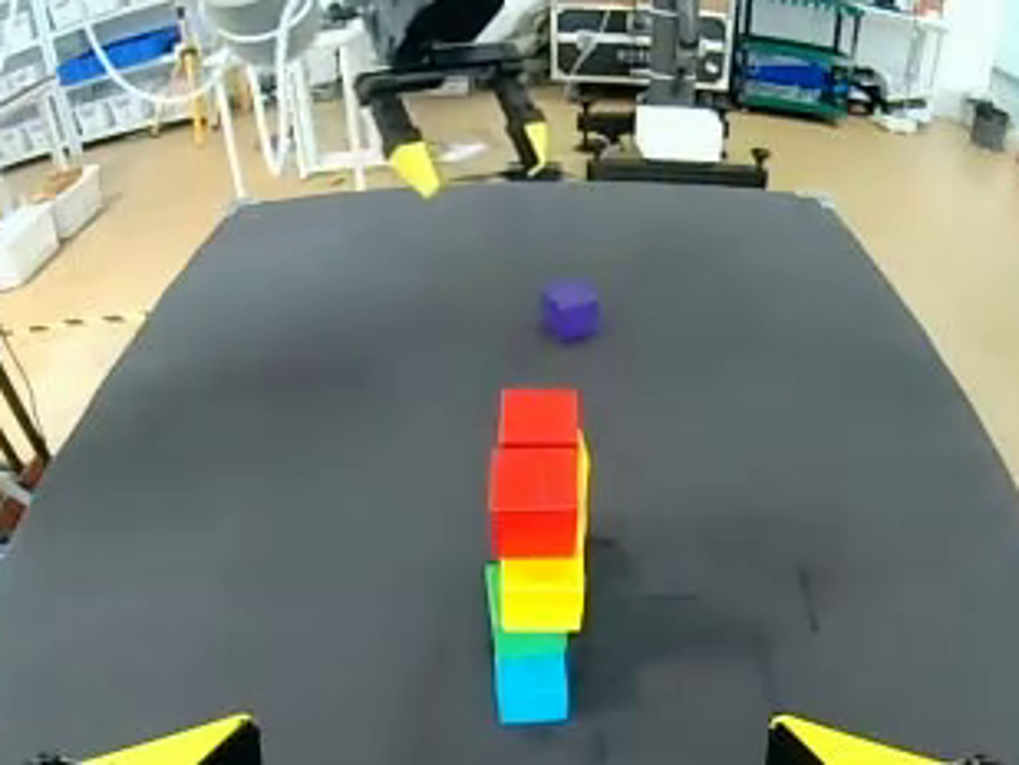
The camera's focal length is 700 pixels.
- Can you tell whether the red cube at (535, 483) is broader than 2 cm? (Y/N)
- Y
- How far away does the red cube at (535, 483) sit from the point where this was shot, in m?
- 0.24 m
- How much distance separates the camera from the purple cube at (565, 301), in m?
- 0.49 m
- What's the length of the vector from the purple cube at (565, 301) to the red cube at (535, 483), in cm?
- 28 cm
